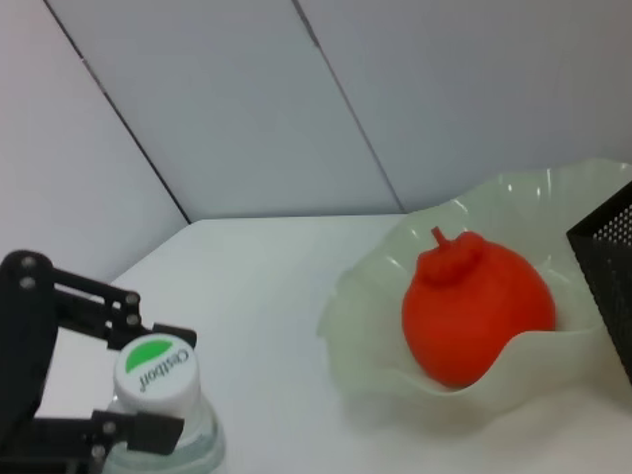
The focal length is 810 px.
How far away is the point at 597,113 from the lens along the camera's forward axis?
55.3 cm

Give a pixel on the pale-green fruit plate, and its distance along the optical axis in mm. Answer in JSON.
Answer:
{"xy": [367, 357], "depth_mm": 480}

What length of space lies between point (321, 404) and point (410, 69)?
0.274m

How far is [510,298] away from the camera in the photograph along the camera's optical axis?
44.4 centimetres

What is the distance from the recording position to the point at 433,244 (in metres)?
0.552

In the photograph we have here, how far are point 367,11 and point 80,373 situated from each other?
423mm

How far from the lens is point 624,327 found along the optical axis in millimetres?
338

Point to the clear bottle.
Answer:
[158, 466]

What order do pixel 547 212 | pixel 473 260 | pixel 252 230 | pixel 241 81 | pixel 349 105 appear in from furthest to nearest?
pixel 252 230, pixel 241 81, pixel 349 105, pixel 547 212, pixel 473 260

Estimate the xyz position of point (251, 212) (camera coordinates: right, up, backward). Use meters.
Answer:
(-0.075, 0.029, -0.948)

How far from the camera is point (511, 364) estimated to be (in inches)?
15.18

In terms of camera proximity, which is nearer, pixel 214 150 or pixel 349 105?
pixel 349 105

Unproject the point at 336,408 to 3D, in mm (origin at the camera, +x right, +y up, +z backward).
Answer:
(13, -109, -515)

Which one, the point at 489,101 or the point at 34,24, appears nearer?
the point at 489,101

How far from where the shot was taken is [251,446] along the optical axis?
52.6 cm

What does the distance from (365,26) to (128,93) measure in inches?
16.09

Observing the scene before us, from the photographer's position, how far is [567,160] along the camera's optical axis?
1.944 ft

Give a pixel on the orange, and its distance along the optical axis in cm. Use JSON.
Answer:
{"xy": [477, 307], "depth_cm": 44.4}

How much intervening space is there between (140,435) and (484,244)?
234 mm

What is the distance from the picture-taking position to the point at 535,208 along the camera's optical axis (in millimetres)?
539
